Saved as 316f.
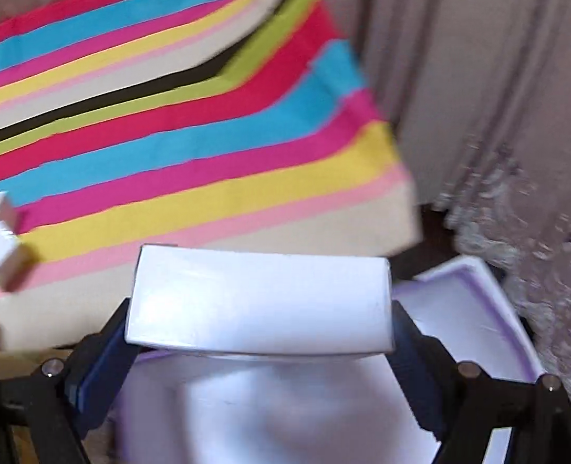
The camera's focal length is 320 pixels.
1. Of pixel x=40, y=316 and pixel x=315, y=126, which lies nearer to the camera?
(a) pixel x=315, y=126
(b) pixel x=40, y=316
(b) pixel x=40, y=316
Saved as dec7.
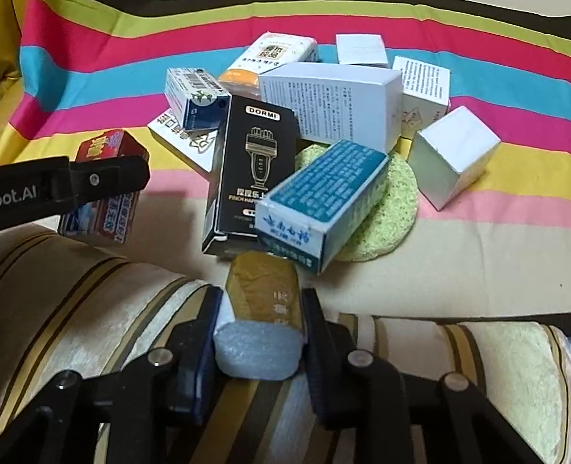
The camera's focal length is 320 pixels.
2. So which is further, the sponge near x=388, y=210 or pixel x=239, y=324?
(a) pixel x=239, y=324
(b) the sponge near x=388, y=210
(b) the sponge near x=388, y=210
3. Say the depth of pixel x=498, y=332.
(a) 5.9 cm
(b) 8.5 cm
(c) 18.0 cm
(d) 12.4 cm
(d) 12.4 cm
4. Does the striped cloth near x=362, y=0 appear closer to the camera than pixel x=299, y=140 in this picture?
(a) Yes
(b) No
(b) No
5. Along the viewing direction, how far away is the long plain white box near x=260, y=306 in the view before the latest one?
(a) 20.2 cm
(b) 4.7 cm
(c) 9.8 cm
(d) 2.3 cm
(c) 9.8 cm
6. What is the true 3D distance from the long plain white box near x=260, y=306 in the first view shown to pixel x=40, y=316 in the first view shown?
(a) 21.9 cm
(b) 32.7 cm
(a) 21.9 cm
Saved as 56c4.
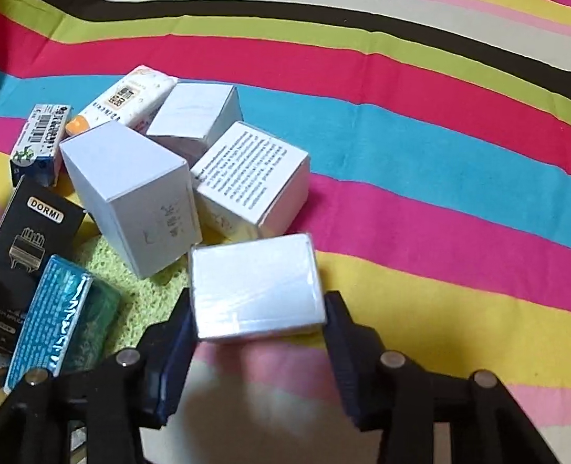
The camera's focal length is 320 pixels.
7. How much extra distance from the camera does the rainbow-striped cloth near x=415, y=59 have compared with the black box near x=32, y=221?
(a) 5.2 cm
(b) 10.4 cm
(b) 10.4 cm
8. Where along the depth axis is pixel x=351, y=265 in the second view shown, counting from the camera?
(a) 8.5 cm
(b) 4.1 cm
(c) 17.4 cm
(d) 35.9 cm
(c) 17.4 cm
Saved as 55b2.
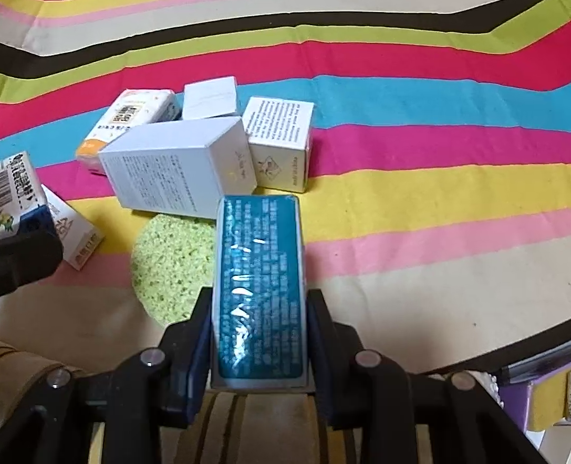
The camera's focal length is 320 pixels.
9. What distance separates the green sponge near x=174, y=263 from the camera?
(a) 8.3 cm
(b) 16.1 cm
(b) 16.1 cm
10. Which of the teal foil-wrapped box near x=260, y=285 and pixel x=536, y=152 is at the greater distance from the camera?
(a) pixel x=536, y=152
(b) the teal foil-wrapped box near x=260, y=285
(a) pixel x=536, y=152
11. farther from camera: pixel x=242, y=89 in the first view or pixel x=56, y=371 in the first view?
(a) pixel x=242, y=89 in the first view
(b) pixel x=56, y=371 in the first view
(a) pixel x=242, y=89 in the first view
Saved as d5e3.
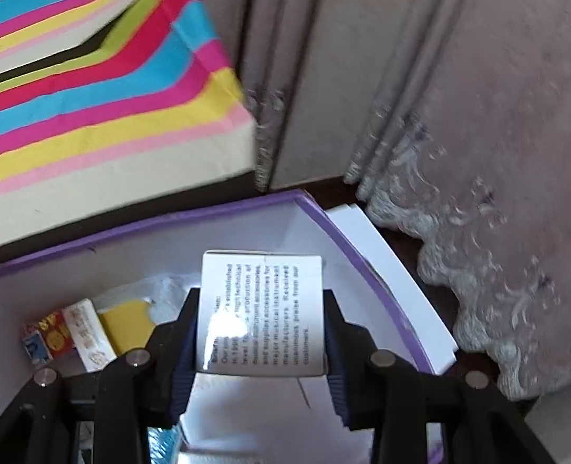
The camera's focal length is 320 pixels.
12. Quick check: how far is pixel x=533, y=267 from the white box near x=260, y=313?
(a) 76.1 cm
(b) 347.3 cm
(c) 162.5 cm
(a) 76.1 cm
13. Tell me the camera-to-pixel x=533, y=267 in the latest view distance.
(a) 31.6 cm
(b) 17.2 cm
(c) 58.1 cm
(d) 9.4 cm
(c) 58.1 cm
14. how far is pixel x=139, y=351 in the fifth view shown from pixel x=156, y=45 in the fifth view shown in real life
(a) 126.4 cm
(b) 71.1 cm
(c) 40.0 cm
(c) 40.0 cm
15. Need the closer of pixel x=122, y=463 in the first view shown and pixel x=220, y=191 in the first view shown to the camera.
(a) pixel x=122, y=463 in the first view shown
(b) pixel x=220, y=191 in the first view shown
(a) pixel x=122, y=463 in the first view shown
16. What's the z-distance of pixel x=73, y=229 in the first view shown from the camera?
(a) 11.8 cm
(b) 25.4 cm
(b) 25.4 cm
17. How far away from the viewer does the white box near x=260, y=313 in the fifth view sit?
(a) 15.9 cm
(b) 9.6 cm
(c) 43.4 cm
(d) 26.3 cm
(b) 9.6 cm
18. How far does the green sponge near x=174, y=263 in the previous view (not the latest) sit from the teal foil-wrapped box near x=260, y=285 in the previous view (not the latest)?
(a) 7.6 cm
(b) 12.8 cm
(a) 7.6 cm
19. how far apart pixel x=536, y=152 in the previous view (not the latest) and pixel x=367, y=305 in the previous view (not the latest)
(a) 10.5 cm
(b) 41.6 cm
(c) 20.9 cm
(c) 20.9 cm
